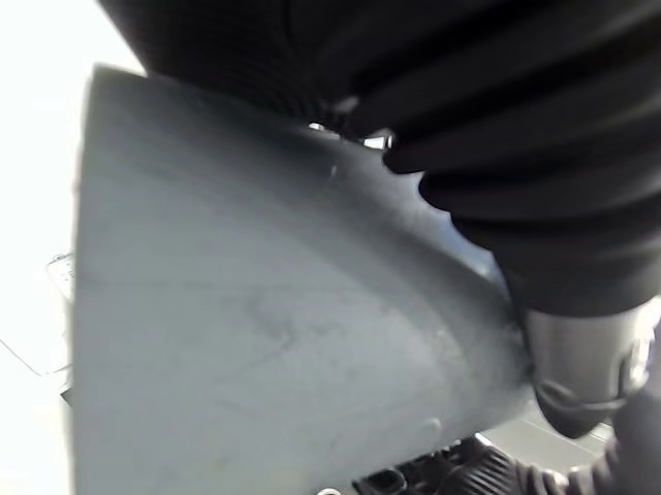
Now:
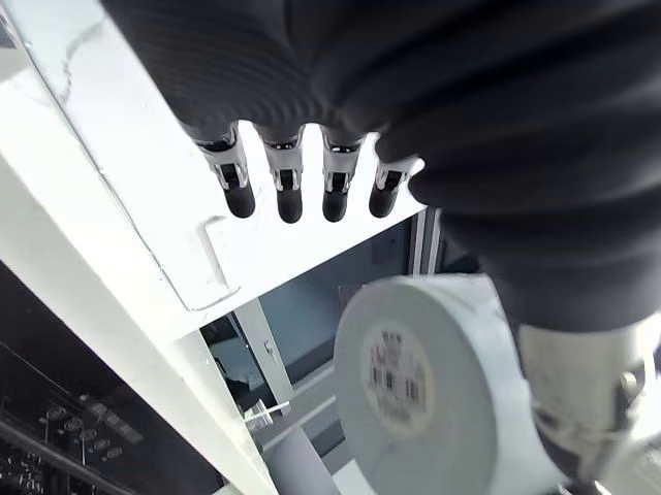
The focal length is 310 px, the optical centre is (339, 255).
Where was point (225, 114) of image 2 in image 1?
on the gripper
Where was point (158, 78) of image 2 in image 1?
on the gripper
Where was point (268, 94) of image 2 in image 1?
on the gripper
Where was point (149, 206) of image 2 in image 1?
out of view
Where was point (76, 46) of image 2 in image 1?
out of view
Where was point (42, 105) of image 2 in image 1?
out of view
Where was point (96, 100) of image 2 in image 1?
out of view
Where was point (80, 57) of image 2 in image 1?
out of view
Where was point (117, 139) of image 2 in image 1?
out of view
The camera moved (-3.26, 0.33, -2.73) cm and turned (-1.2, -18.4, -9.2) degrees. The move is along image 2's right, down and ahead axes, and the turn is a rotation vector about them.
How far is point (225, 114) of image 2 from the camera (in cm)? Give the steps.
Same point in image 1: it moves with the camera, so can't triangulate
Depth ≈ 8.8 cm
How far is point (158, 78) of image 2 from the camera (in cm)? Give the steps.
Same point in image 1: it moves with the camera, so can't triangulate
Depth ≈ 7.4 cm
